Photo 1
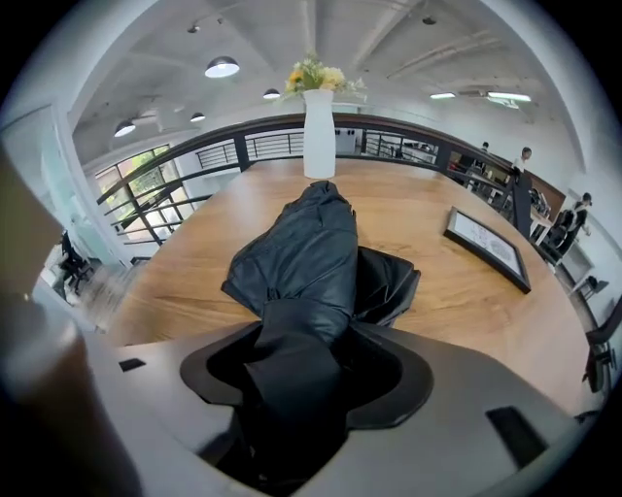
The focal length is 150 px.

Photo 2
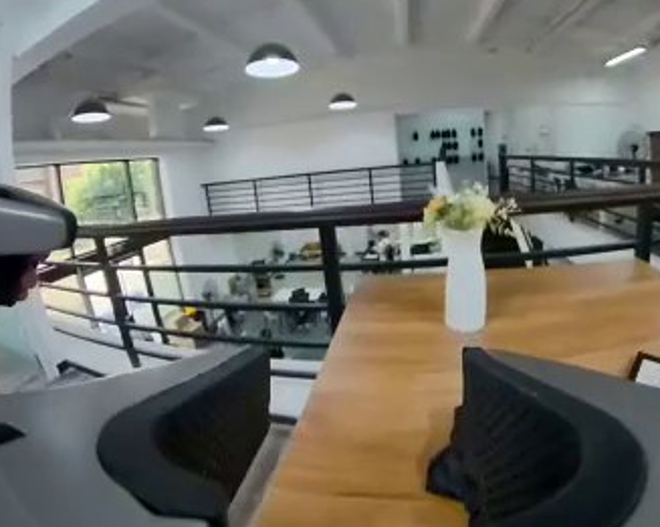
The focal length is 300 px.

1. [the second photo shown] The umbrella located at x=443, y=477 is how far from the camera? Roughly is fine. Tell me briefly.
The umbrella located at x=443, y=477 sits about 343 mm away.
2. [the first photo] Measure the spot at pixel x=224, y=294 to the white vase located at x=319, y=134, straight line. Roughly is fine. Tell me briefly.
Somewhere around 411 mm.
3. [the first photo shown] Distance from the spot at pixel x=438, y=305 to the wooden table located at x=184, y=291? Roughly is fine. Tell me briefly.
~313 mm
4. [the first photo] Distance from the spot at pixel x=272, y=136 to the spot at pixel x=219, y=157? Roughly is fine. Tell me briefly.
About 2614 mm, straight-line.
